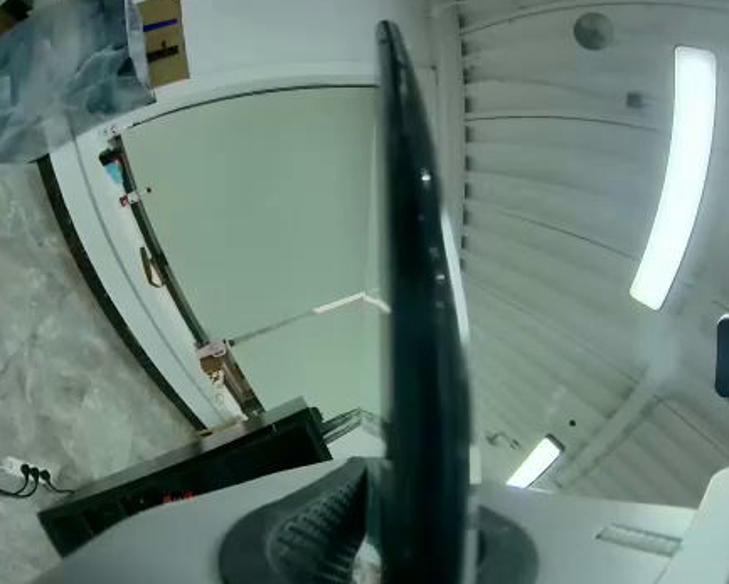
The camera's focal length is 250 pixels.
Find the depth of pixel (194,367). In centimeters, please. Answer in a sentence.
From where the picture was taken, pixel (194,367) is about 164.6cm away.
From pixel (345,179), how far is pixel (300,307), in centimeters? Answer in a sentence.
Measured in 3D, the distance from pixel (345,179) to pixel (300,307) is 108.6cm.
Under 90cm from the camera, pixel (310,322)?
no
